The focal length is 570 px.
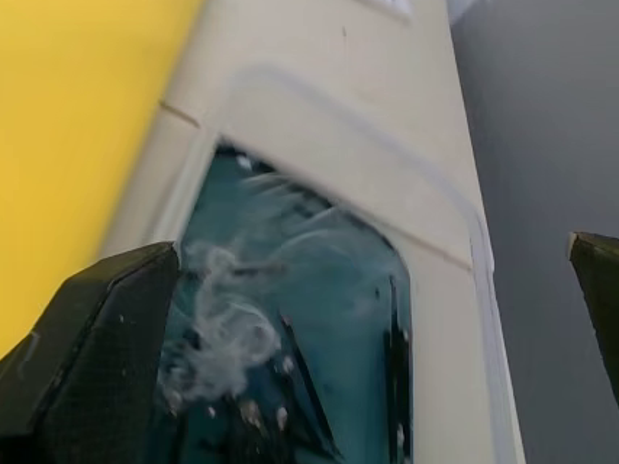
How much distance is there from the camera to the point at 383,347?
28.2 cm

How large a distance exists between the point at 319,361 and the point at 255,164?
0.348 feet

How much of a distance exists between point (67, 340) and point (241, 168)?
0.222m

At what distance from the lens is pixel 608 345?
9.1 cm

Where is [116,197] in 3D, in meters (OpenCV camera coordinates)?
(-0.077, -0.014, 0.228)

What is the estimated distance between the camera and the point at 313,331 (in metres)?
0.258

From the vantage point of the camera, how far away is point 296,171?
0.312m

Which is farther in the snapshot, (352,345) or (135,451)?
(352,345)

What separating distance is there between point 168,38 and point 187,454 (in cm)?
20.9

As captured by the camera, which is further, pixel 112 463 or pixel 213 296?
pixel 213 296

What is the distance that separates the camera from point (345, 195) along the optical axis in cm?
33.2

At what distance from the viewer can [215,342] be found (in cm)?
22.2

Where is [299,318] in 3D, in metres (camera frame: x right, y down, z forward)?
(-0.005, 0.038, 0.255)

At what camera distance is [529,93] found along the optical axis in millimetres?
534

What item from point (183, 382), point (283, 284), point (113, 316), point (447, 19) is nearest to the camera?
point (113, 316)

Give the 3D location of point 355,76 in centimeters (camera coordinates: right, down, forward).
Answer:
(3.7, -12.5, 44.4)

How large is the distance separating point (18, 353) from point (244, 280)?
179 millimetres

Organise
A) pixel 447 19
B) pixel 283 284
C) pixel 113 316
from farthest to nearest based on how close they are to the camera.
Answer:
pixel 447 19, pixel 283 284, pixel 113 316

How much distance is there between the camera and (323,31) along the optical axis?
1.481 feet

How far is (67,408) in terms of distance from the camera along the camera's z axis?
64 millimetres

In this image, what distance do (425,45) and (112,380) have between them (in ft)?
1.828

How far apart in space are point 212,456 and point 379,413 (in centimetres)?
8.8

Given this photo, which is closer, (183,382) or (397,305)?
(183,382)
